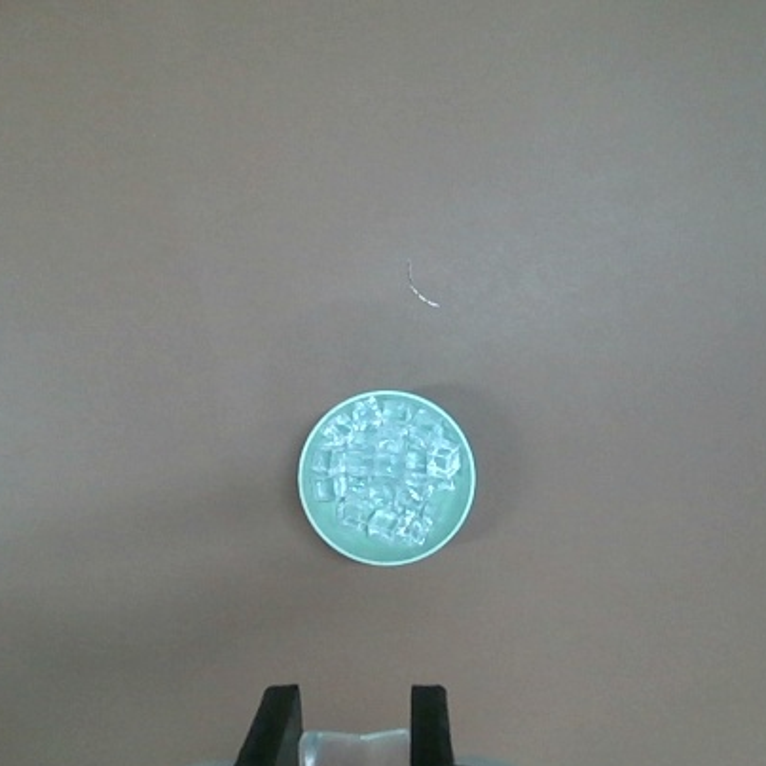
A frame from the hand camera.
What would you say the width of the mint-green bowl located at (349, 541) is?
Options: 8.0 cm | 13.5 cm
13.5 cm
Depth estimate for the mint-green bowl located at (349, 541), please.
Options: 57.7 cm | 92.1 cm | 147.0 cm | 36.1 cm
57.7 cm
